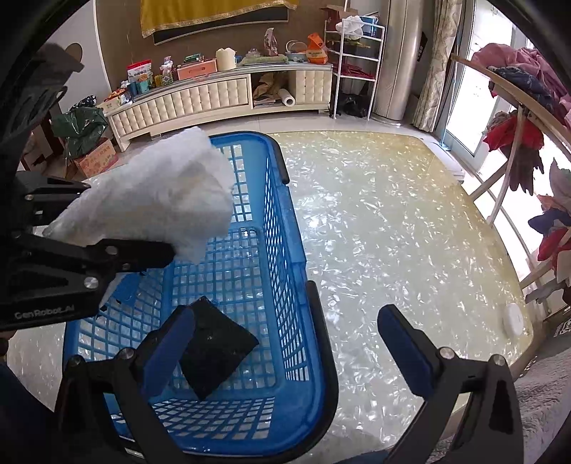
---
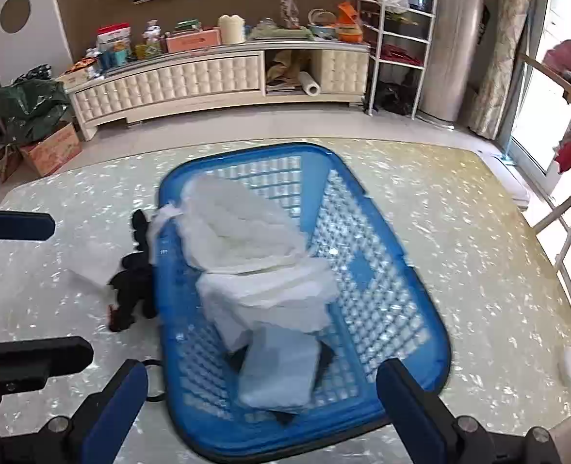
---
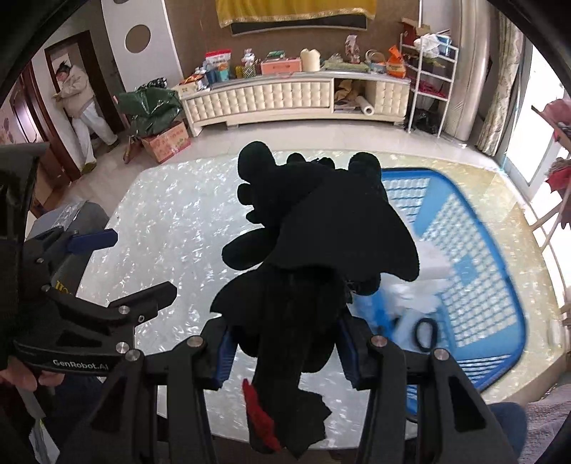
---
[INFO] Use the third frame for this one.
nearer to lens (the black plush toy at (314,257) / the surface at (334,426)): The black plush toy at (314,257).
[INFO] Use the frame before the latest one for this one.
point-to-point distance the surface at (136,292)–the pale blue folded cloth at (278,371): 16.4 centimeters.
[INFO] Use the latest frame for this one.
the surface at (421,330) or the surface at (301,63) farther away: The surface at (301,63).
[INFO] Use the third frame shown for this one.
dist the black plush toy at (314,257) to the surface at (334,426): 21.8 centimeters.
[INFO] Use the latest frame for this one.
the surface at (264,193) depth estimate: 11.7 centimeters.
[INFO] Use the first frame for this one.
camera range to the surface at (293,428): 7.0 centimeters.
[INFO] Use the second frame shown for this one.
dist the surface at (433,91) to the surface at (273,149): 167.9 centimeters.
